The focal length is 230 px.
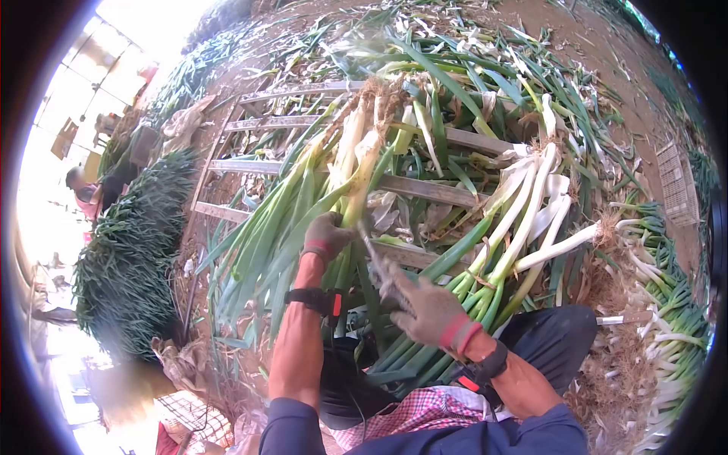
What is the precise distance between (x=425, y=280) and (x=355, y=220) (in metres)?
0.198

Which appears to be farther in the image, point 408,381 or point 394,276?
point 408,381

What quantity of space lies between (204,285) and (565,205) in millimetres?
1621

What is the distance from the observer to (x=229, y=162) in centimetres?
71.4

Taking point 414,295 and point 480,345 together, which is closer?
point 480,345

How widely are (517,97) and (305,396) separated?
0.849 meters

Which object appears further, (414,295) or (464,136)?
(464,136)

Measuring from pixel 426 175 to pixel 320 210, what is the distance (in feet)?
1.304

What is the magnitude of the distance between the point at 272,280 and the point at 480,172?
0.709 metres

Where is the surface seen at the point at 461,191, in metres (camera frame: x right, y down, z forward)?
(0.215, -0.121, 0.524)

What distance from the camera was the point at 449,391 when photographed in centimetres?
35.9

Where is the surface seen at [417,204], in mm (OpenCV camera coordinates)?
(142, -119, 713)

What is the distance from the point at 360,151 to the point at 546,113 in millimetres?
546

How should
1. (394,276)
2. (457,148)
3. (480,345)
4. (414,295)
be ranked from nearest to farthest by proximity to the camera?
(480,345), (414,295), (394,276), (457,148)

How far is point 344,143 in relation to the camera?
1.773 ft

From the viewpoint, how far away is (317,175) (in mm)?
557

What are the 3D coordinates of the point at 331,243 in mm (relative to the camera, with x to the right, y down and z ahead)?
(-71, 2, 404)

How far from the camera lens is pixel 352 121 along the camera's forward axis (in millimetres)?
543

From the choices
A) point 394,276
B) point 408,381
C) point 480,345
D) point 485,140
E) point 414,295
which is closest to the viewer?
point 480,345

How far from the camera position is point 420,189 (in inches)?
21.46

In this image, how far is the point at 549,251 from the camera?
39.4cm

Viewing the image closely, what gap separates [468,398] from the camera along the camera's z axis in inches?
13.26

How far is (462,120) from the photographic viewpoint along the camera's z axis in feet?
2.117
